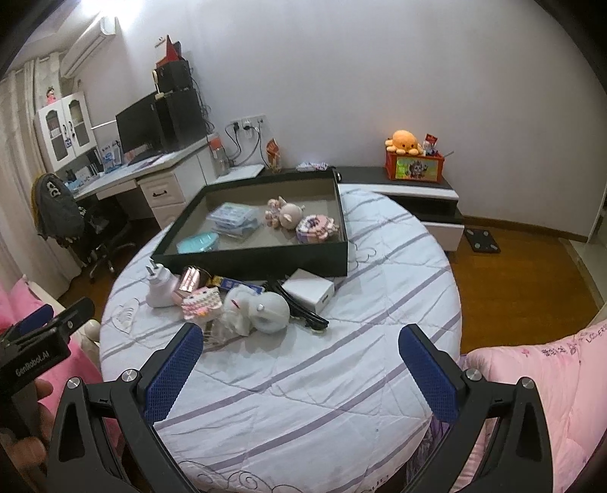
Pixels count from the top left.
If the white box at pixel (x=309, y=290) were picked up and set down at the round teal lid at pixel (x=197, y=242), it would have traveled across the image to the left.
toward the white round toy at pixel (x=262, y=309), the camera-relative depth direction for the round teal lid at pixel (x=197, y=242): closer
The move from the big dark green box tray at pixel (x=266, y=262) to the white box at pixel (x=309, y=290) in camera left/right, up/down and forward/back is 0.053 meters to the right, 0.031 meters down and 0.027 meters back.
